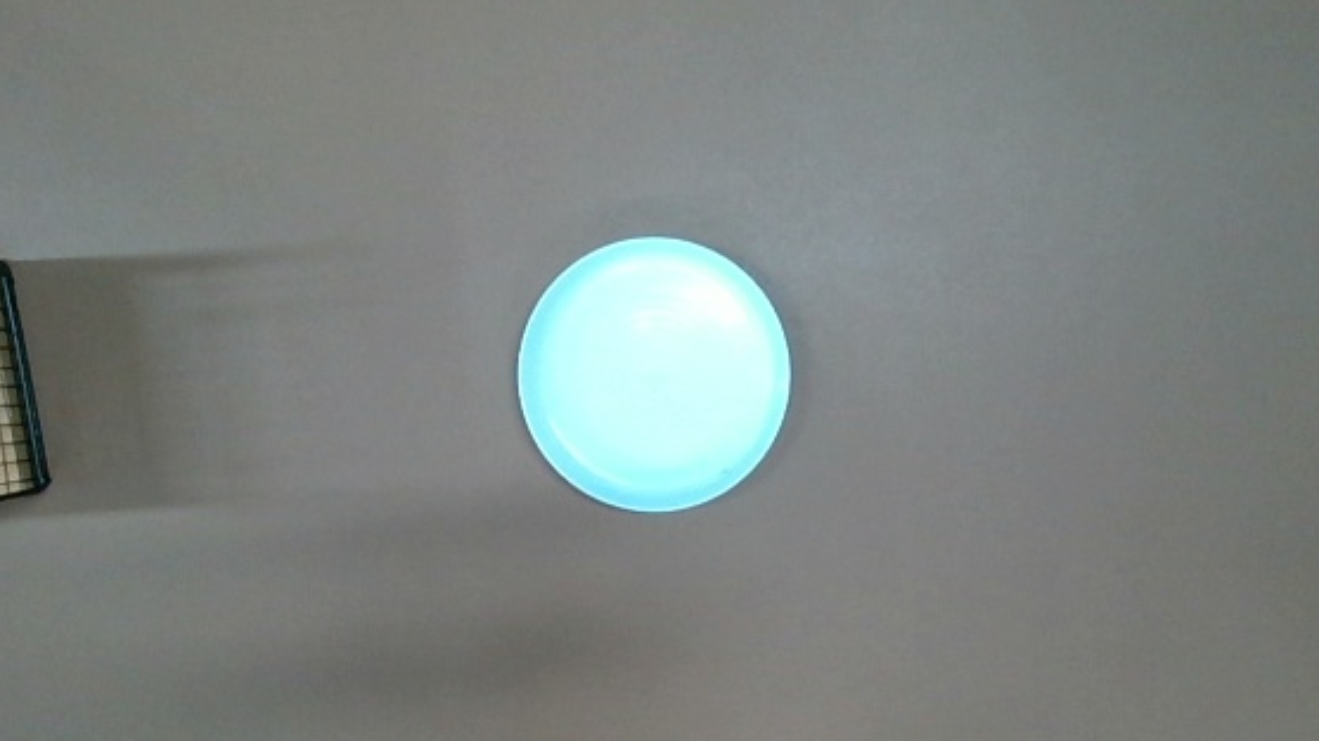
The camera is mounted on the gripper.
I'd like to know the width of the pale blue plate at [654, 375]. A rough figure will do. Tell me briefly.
It measures about 7 inches.
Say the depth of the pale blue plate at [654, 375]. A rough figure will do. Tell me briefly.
About 25 inches from the camera.
